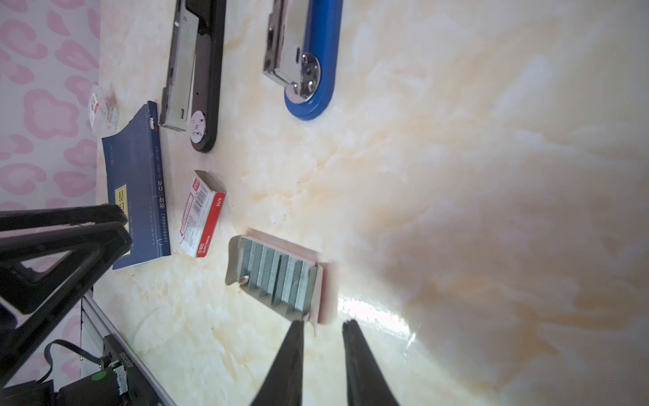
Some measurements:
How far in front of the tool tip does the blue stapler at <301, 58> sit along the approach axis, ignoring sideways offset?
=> 9.0 cm
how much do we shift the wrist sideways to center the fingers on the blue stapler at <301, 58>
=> left 1.0 cm
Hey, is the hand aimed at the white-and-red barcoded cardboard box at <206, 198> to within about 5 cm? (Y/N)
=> N
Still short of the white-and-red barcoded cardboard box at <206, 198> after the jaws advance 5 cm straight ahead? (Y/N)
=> Y
